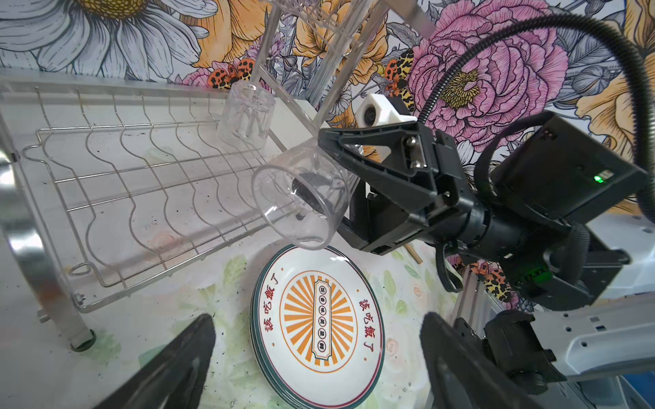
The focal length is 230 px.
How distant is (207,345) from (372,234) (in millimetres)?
142

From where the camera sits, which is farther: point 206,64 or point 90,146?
point 206,64

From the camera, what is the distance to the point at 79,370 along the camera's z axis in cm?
20.1

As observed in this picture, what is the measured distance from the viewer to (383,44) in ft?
2.238

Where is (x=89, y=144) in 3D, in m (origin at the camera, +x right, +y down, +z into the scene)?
(-0.324, -0.069, 0.323)

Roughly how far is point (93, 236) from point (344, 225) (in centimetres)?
28.8

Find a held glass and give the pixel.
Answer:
(301, 202)

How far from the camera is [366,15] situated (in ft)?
2.282

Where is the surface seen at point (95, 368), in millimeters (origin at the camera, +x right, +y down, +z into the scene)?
(-201, 145, 207)

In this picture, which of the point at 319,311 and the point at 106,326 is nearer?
the point at 106,326

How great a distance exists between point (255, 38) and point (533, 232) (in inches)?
25.37

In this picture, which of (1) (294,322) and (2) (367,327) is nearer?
(1) (294,322)

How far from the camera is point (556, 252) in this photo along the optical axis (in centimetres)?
18.6

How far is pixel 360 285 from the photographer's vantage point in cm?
38.0

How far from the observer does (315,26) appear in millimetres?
658

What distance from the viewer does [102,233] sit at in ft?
0.883

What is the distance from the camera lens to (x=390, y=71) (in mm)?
687

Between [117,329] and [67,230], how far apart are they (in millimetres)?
121
